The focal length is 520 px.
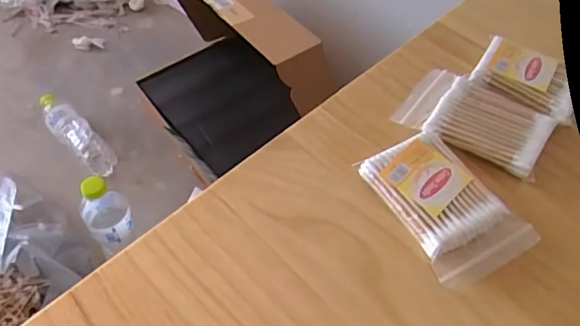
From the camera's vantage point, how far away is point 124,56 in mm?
1184

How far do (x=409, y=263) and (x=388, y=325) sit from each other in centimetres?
3.9

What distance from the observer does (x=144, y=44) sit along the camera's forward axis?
1.193 m

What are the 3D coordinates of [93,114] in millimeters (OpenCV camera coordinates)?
(-412, -102, 1079)

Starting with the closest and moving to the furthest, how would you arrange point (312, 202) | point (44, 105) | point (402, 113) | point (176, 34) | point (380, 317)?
point (380, 317) < point (312, 202) < point (402, 113) < point (44, 105) < point (176, 34)

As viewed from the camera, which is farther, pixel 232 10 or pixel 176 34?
pixel 176 34

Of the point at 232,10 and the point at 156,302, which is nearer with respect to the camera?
the point at 156,302

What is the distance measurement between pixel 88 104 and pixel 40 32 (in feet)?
0.901

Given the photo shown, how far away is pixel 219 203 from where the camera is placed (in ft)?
1.037

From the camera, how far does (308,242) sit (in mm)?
302

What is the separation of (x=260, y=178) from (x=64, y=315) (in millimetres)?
135

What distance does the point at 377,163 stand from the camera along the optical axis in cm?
31.6

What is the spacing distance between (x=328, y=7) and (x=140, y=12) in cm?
45.1

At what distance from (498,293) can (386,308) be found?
61 millimetres

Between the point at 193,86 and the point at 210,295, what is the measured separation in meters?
0.744

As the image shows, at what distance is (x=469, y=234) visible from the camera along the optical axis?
290 millimetres

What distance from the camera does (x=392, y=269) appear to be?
29.2 centimetres

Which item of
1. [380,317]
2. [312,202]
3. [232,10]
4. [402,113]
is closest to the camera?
[380,317]

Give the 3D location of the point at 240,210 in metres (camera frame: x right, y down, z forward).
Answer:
(-0.030, 0.029, 0.315)

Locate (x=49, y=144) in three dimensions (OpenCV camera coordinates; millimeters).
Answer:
(-469, -36, 1005)

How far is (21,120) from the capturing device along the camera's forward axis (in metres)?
1.049

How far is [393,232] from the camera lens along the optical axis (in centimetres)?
30.6

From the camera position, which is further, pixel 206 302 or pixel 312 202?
pixel 312 202
